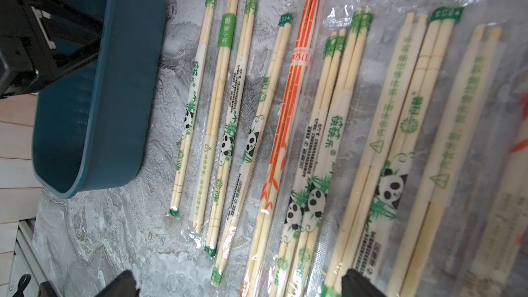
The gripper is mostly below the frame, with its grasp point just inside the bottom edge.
The TCP reaches the dark teal storage box seen at x=103, y=101 after a tool-frame translation of 0.12 m left, 0.04 m up and 0.13 m forward.
